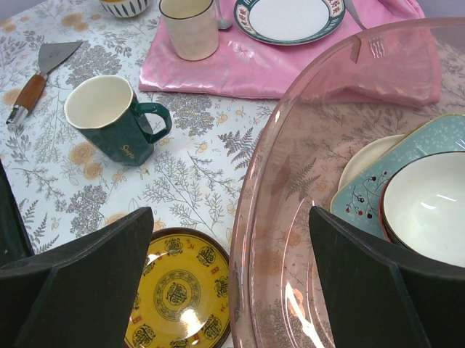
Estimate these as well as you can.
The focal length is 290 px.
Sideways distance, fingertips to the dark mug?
6.0 inches left

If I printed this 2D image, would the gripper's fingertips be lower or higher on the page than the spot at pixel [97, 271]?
higher

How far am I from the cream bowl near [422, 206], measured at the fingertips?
8.4 inches

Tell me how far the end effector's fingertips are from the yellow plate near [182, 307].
8.6 inches

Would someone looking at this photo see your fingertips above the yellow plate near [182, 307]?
yes

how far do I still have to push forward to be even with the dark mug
7.9 inches

